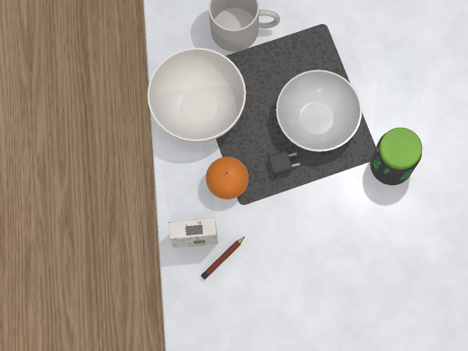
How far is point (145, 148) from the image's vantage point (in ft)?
8.158

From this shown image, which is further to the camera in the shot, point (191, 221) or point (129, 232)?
point (129, 232)

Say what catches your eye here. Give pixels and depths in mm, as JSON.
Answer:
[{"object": "bowl", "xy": [319, 110], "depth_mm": 1682}, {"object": "mug", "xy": [237, 19], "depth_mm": 1727}]

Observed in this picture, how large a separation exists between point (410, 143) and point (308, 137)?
0.195m

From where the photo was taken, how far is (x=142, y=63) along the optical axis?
2544 mm

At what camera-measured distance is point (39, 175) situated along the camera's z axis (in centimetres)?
247.2

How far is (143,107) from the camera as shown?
2514mm

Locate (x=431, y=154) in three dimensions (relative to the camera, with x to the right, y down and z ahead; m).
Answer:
(0.342, -0.036, 1.665)

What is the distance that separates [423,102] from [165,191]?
0.478 m

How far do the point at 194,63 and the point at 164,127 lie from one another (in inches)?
5.55

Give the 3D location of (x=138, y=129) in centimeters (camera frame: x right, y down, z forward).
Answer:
(-24.8, -12.1, 250.0)

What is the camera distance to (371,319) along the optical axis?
5.235 ft

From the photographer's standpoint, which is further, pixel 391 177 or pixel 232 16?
pixel 232 16

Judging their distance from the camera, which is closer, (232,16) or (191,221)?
(191,221)

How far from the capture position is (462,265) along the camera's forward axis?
63.63 inches

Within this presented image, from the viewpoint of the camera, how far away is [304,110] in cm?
168.3

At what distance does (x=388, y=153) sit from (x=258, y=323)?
1.160 ft

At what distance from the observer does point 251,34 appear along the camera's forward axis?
1667mm
